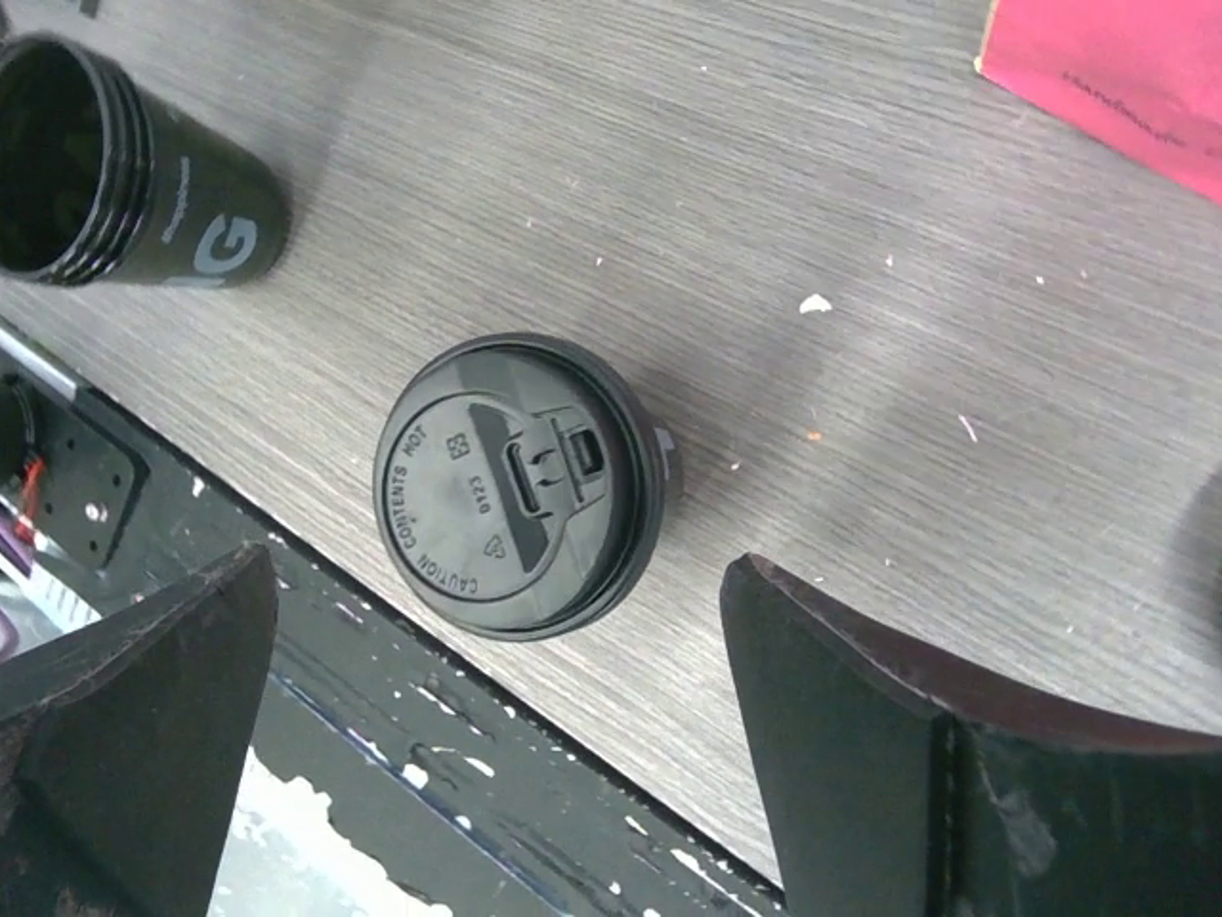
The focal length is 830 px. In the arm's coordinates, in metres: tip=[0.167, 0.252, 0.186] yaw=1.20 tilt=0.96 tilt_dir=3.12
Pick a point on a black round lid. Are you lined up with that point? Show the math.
Black round lid: pixel (520, 457)
Where the gripper would land if it went straight down: (624, 539)
Error right in the picture: about -0.028 m
Error up in the picture: about 0.022 m
Picture right, in the arm's axes = (cos(yaw), sin(yaw)) = (cos(1.20), sin(1.20)) = (0.362, 0.932)
Picture up, in the arm's axes = (-sin(yaw), cos(yaw)) = (-0.932, 0.362)
Move = error right * picture right + error up * picture up = -0.028 * (0.362, 0.932) + 0.022 * (-0.932, 0.362) = (-0.031, -0.018) m
New position = tip + move = (0.167, 0.252) + (-0.031, -0.018) = (0.136, 0.234) m
Length of the move = sqrt((-0.031)^2 + (-0.018)^2) = 0.036 m
Lined up (within 0.02 m)? 0.036 >= 0.02, so no
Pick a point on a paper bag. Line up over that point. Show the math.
Paper bag: pixel (1188, 81)
Where the gripper would land if it went straight down: (624, 539)
Error right in the picture: about 0.128 m
Error up in the picture: about 0.110 m
Picture right, in the arm's axes = (cos(yaw), sin(yaw)) = (cos(1.20), sin(1.20)) = (0.362, 0.932)
Picture up, in the arm's axes = (-sin(yaw), cos(yaw)) = (-0.932, 0.362)
Move = error right * picture right + error up * picture up = 0.128 * (0.362, 0.932) + 0.110 * (-0.932, 0.362) = (-0.056, 0.159) m
New position = tip + move = (0.167, 0.252) + (-0.056, 0.159) = (0.111, 0.411) m
Length of the move = sqrt((-0.056)^2 + 0.159^2) = 0.169 m
Already lined up (within 0.02 m)? 0.169 >= 0.02, so no
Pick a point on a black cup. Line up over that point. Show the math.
Black cup: pixel (109, 195)
Where the gripper would land if it went straight down: (624, 539)
Error right in the picture: about -0.186 m
Error up in the picture: about 0.116 m
Picture right, in the arm's axes = (cos(yaw), sin(yaw)) = (cos(1.20), sin(1.20)) = (0.362, 0.932)
Picture up, in the arm's axes = (-sin(yaw), cos(yaw)) = (-0.932, 0.362)
Move = error right * picture right + error up * picture up = -0.186 * (0.362, 0.932) + 0.116 * (-0.932, 0.362) = (-0.175, -0.131) m
New position = tip + move = (0.167, 0.252) + (-0.175, -0.131) = (-0.008, 0.121) m
Length of the move = sqrt((-0.175)^2 + (-0.131)^2) = 0.219 m
Already lined up (within 0.02 m)? 0.219 >= 0.02, so no
